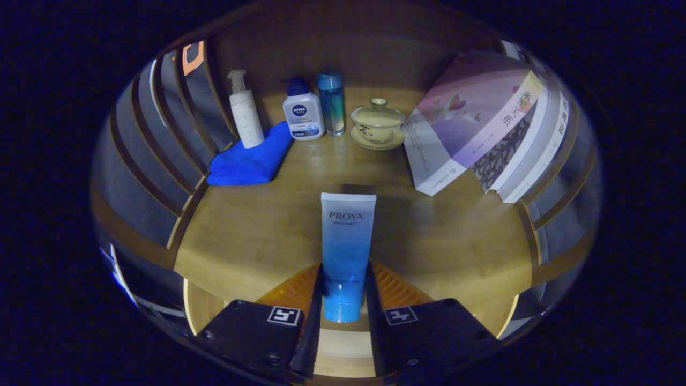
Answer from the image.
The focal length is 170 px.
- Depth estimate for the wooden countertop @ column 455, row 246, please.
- ~6.0 inches
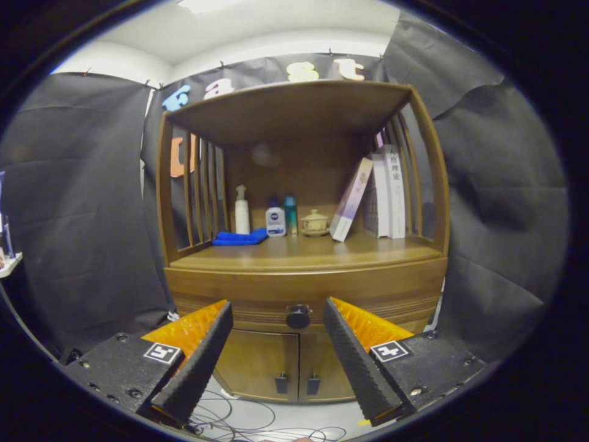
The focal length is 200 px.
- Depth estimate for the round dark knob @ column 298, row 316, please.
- ~10.3 inches
